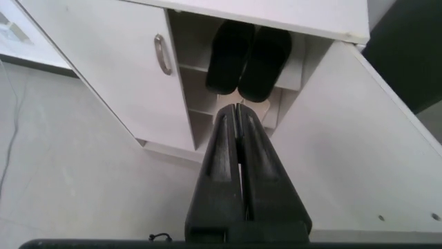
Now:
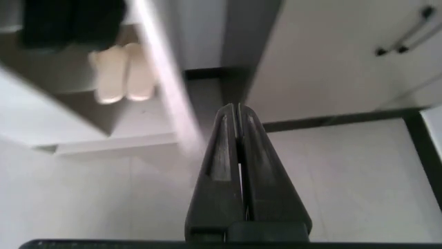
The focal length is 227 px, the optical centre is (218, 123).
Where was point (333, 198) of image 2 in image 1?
out of view
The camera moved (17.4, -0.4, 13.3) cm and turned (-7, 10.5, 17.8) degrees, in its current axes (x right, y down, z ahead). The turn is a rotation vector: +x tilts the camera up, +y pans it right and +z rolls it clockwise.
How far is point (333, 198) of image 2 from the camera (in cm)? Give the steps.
In image 1: out of view, so can't triangulate
Depth by eye ≈ 103.1 cm
